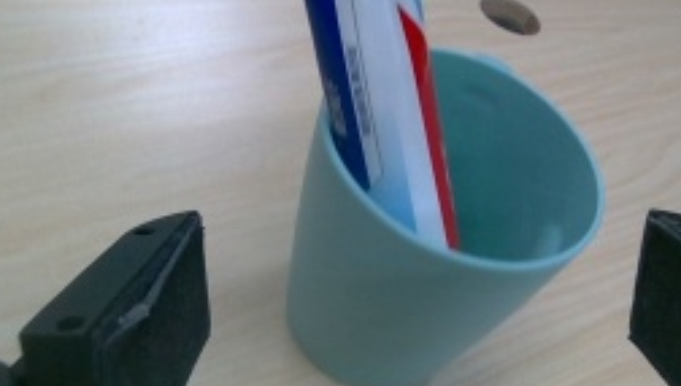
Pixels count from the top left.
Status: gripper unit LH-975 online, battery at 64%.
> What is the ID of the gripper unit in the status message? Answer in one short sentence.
The gripper unit's ID is LH-975.
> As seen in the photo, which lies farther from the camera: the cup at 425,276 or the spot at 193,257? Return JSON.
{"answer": "cup at 425,276"}
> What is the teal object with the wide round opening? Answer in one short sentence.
It is a cup.
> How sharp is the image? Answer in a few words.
Slightly blurry and soft.
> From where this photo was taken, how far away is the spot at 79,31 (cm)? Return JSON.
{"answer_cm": 30.7}
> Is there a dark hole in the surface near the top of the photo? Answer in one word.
Yes
